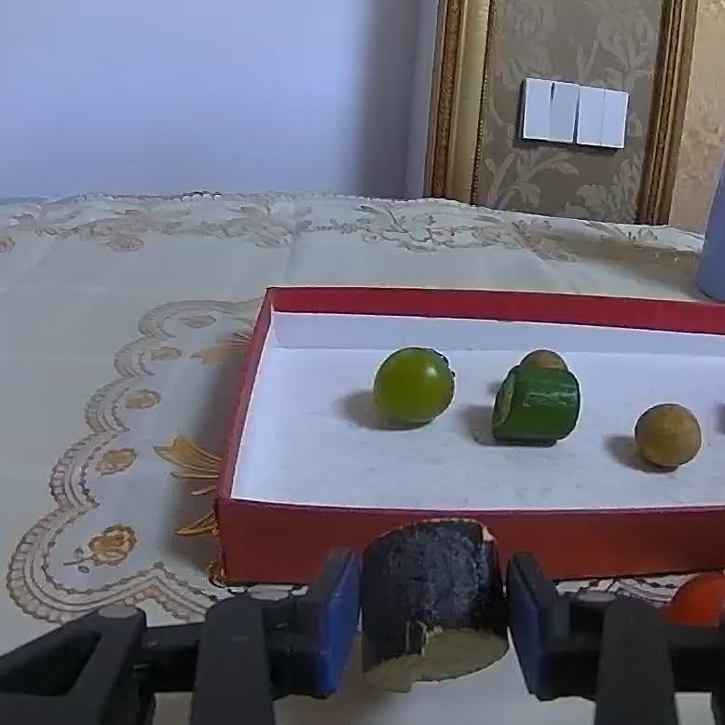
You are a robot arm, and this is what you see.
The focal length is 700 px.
Query: Can you estimate how wide the green round fruit at <416, 381> actually is?
Result: 3.5 cm
Query: Q: distance between the green round fruit at <416, 381> and the brown round fruit at <669, 435>?
Result: 11.2 cm
